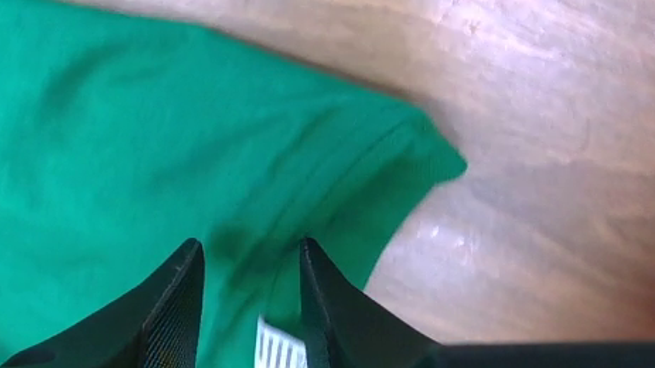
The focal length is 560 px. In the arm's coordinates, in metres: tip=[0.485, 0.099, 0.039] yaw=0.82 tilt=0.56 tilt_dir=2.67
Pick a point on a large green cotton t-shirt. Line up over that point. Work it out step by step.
Large green cotton t-shirt: pixel (20, 147)
Where the gripper would land: (260, 227)
Error right in the picture ≈ -0.073 m
Error up in the picture ≈ 0.022 m
Picture right, in the arm's axes = (cos(yaw), sin(yaw)) = (cos(0.82), sin(0.82)) = (0.682, 0.731)
Picture up, in the arm's axes = (-sin(yaw), cos(yaw)) = (-0.731, 0.682)
Move = error right × picture right + error up × picture up = -0.073 × (0.682, 0.731) + 0.022 × (-0.731, 0.682) = (-0.066, -0.038) m
New position = tip + move = (0.485, 0.099) + (-0.066, -0.038) = (0.419, 0.061) m
Distance to move = √((-0.066)² + (-0.038)²) = 0.076 m
Already lined up (within 0.02 m)? 0.076 ≥ 0.02, so no
